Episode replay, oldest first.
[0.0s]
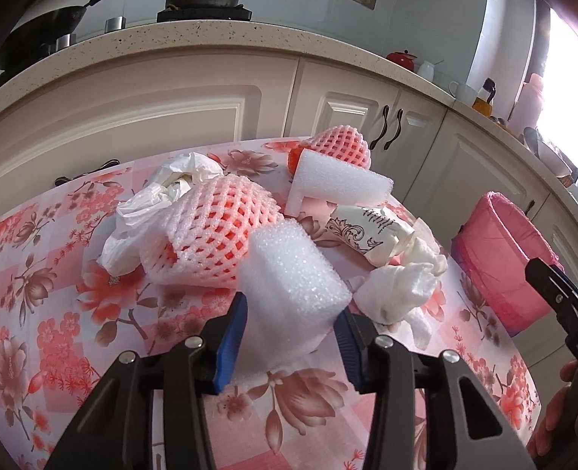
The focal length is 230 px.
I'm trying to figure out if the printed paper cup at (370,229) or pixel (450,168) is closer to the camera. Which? the printed paper cup at (370,229)
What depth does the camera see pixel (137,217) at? 13.9 centimeters
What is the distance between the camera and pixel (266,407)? 11.7 centimeters
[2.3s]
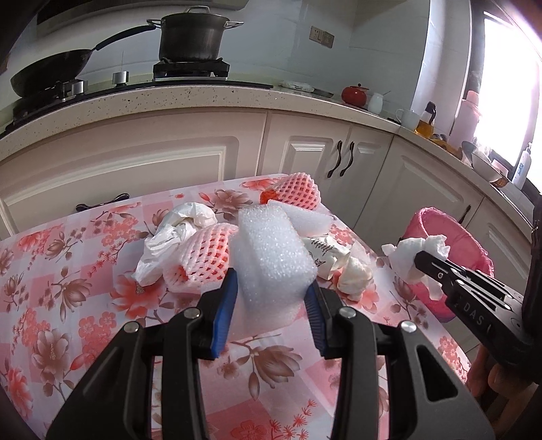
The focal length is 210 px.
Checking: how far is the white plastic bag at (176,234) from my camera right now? 23.4 centimeters
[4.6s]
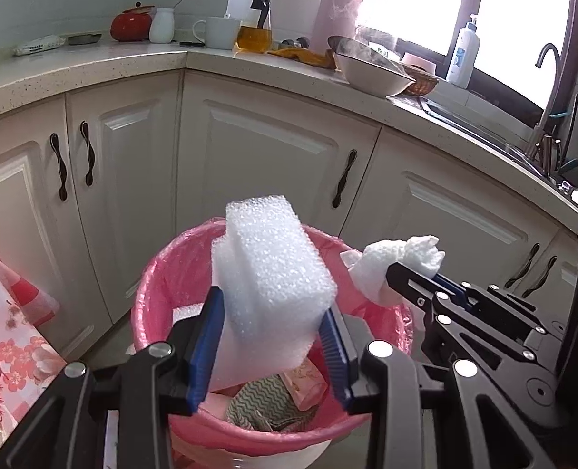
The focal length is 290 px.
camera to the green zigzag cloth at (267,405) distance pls 31.9 centimeters
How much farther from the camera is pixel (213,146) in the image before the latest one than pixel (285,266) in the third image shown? 28.6 centimeters
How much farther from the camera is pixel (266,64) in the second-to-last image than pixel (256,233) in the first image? 67.9 centimeters
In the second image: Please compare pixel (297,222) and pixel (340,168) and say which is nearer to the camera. pixel (297,222)
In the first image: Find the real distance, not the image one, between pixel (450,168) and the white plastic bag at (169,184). 82.3 centimeters
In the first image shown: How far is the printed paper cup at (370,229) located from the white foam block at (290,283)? 11.8 centimeters
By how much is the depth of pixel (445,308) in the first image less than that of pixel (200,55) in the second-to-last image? 20.6 centimeters
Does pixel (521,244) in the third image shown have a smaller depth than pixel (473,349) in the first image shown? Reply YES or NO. NO
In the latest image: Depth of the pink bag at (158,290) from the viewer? 24.2 centimeters
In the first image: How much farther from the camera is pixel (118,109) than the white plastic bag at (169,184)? 5.4 centimeters
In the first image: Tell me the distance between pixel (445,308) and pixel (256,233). 21.0 centimeters
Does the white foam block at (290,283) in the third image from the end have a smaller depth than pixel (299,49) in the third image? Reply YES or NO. YES
